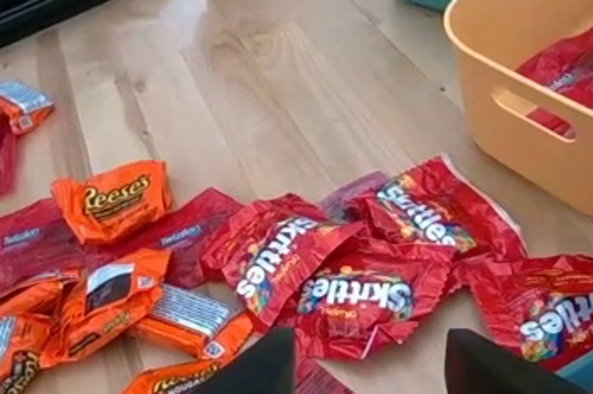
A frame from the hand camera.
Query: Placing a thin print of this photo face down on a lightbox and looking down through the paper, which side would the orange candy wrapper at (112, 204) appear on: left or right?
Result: right
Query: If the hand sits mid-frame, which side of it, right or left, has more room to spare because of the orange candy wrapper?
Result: right
